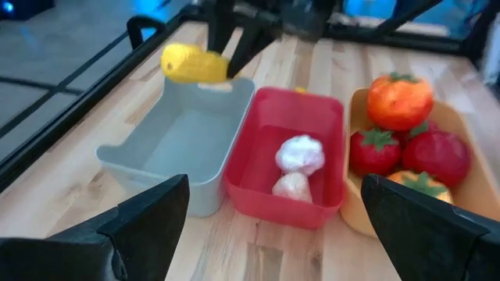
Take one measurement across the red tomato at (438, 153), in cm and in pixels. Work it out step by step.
True size ~ 5.1 cm
Opposite edges: (430, 174), (448, 133)
Apparent size = sqrt((448 - 430)**2 + (174 - 133)**2) = 45 px
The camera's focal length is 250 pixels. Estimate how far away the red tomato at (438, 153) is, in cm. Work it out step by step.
Distance from the camera = focal length * true size / apparent size = 250 * 5.1 / 45 = 28.3 cm
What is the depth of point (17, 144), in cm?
148.1
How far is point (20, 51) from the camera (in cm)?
219.4
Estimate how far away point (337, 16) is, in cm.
67.8
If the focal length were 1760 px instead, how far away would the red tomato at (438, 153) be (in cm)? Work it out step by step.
Distance from the camera = focal length * true size / apparent size = 1760 * 5.1 / 45 = 199.5 cm
